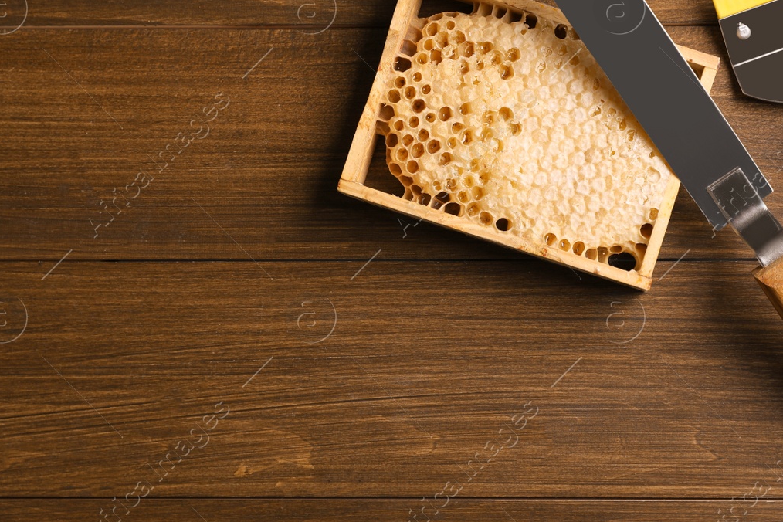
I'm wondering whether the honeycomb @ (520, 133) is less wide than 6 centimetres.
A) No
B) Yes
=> A
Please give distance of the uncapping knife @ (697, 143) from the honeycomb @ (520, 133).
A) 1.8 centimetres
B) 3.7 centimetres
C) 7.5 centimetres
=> C
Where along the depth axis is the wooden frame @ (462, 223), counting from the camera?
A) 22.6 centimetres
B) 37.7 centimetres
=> B
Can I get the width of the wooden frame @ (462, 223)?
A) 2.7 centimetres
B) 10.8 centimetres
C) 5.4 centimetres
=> B
